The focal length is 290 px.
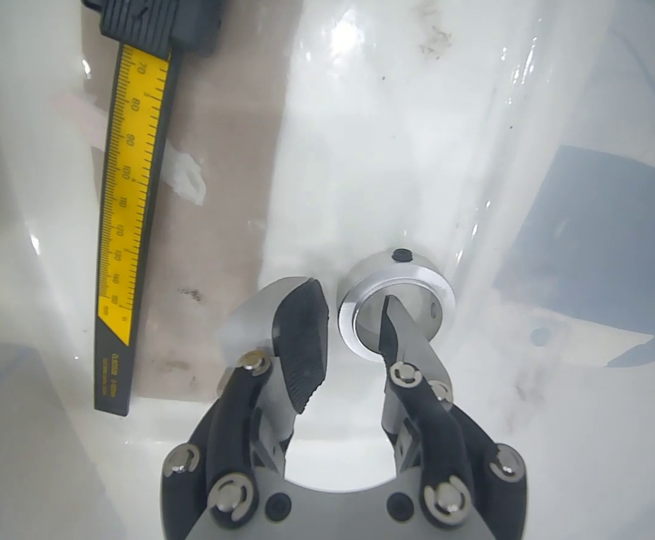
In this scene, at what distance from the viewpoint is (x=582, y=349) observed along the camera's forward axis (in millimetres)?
144

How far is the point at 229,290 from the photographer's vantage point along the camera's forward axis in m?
0.12

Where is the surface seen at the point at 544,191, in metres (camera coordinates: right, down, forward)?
(0.083, -0.030, 0.109)

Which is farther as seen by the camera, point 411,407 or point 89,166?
point 89,166

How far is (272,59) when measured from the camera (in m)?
0.09

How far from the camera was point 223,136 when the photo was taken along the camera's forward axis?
98 mm

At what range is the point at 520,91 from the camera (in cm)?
9.5

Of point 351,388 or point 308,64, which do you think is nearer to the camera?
point 308,64

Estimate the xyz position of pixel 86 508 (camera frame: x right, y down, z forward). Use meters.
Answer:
(-0.159, 0.154, 0.166)

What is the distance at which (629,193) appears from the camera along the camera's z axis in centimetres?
11.0

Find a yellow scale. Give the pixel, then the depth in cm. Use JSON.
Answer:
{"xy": [132, 210], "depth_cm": 9.9}

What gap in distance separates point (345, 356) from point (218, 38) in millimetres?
126

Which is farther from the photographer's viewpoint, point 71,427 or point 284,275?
point 71,427

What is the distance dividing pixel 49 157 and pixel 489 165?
151 millimetres

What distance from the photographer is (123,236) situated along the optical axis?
10.2 centimetres

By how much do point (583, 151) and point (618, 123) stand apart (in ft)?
0.05

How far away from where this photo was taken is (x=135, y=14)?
0.232 feet

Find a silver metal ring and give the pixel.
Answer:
(400, 291)

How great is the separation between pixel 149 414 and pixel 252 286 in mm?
101
